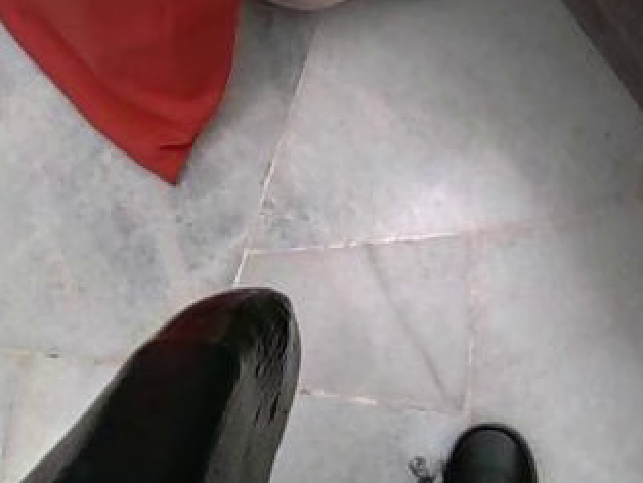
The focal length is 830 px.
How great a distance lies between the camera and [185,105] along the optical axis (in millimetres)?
666

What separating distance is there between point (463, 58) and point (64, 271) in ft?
1.24

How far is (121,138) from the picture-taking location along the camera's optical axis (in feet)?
2.32

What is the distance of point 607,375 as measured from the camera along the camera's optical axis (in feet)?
2.02

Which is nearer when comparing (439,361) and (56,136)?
(439,361)

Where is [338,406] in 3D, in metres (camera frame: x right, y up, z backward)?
(0.014, -0.130, -0.664)

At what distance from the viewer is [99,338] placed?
71.5 cm

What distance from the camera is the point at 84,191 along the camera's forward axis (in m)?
0.74

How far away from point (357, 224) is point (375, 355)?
0.349ft

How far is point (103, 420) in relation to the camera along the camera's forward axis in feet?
0.23

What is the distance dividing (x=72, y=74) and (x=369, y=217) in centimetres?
27.0

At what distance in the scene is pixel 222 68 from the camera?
659 millimetres

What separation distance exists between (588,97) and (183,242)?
0.35 meters

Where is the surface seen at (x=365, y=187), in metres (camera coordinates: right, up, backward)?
(0.036, 0.045, -0.679)

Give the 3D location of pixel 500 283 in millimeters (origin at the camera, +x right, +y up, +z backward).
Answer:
(141, -32, -644)

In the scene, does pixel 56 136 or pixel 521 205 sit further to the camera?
pixel 56 136

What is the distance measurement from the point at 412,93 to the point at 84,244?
0.30 m

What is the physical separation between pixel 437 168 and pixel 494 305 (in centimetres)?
12.0

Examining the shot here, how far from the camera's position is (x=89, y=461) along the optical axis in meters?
0.07

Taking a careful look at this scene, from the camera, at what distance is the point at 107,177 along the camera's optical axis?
732 mm
